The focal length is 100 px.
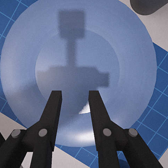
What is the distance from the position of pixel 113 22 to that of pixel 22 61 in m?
0.163

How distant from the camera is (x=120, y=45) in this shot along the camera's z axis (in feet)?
0.566

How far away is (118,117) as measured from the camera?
0.579 feet

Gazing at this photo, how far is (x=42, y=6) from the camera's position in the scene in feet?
0.514

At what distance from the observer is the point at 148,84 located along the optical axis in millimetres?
172

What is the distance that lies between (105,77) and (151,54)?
0.080 meters

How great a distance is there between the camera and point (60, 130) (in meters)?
0.174

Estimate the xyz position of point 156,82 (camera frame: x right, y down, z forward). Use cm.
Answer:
(12.6, -0.2, 18.7)

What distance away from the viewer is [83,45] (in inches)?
6.83

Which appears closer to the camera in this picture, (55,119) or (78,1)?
(55,119)

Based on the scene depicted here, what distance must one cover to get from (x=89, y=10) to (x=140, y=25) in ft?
0.274

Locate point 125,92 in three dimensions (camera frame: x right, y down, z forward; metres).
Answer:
(0.070, 0.015, 0.177)

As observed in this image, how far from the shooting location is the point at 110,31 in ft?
0.557

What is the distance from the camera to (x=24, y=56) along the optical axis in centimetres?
16.5

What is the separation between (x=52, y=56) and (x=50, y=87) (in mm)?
55
